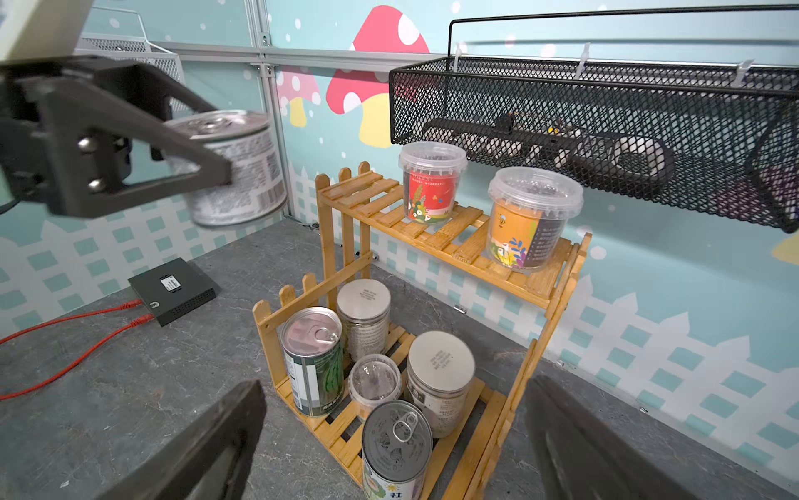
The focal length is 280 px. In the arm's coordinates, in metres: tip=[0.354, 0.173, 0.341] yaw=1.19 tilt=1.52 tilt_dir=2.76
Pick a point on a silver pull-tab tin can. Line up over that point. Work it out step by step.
Silver pull-tab tin can: pixel (250, 181)
Spot straight below the gripper: below the picture
Offset right in the picture: about -0.104 m
Offset up in the picture: about 0.132 m
Picture right, in the arm's axes = (cos(yaw), sin(yaw)) = (cos(1.19), sin(1.19)) = (0.372, 0.928)
Picture up, in the arm's axes = (-sin(yaw), cos(yaw)) = (-0.928, 0.372)
Move = offset right * picture right + offset up * picture up = -0.104 * (0.372, 0.928) + 0.132 * (-0.928, 0.372) = (-0.161, -0.047) m
Target = tip + move = (0.354, 0.173) + (-0.161, -0.047) = (0.193, 0.126) m
Length of the move = sqrt((-0.161)^2 + (-0.047)^2) = 0.168 m
Lined up before the move (within 0.02 m)? 0.168 >= 0.02, so no
